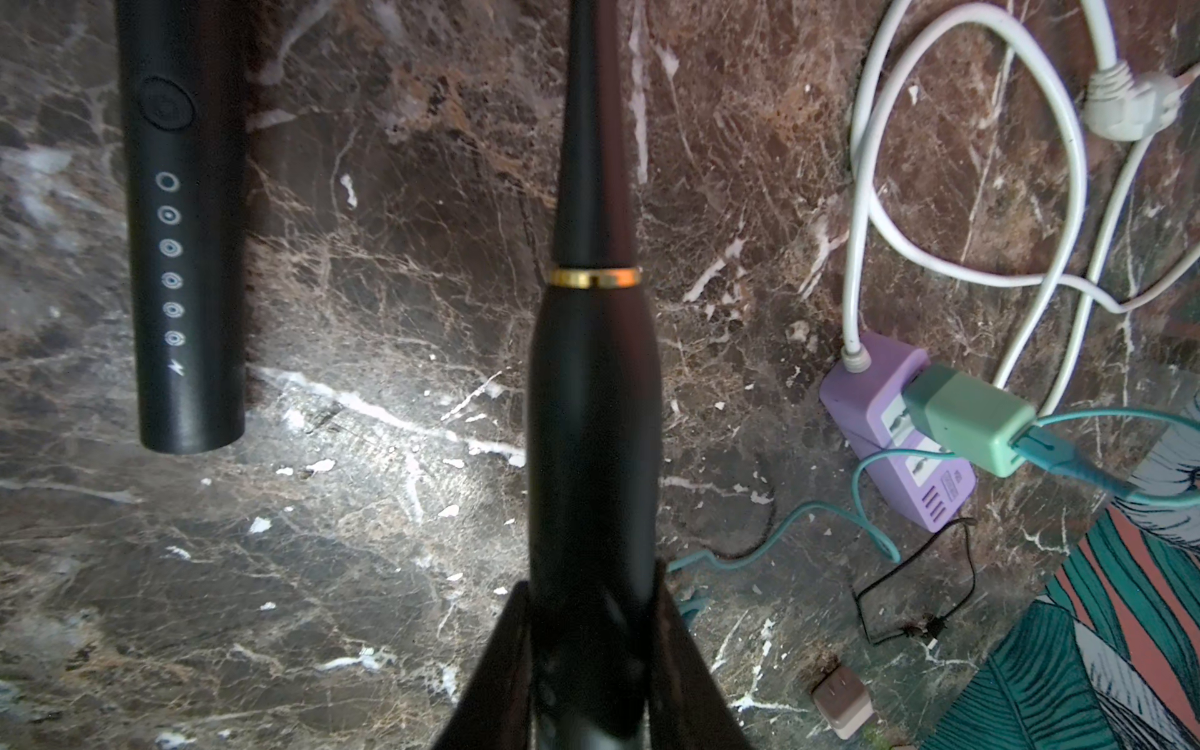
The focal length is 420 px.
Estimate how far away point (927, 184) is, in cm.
23.5
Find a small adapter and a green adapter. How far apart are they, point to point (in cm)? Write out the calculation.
Small adapter: pixel (839, 696), depth ≈ 36.7 cm
Green adapter: pixel (960, 410), depth ≈ 21.1 cm
Difference in the image plane ≈ 25.2 cm
Depth difference = 36.7 - 21.1 = 15.6 cm
Distance = √(difference in the image plane² + depth difference²) = √(25.2² + 15.6²) = 29.6 cm
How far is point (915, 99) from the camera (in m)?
0.214
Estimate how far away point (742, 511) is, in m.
0.264
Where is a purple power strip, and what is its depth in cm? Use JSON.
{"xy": [927, 488], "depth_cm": 28.1}
